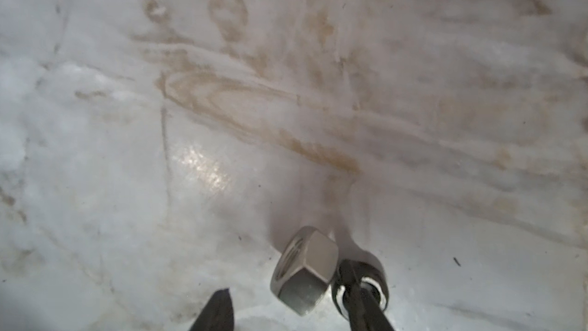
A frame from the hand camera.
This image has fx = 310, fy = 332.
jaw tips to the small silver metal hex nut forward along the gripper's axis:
0.6 cm
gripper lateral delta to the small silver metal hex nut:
0.4 cm to the right
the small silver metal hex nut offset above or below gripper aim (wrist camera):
0.9 cm up
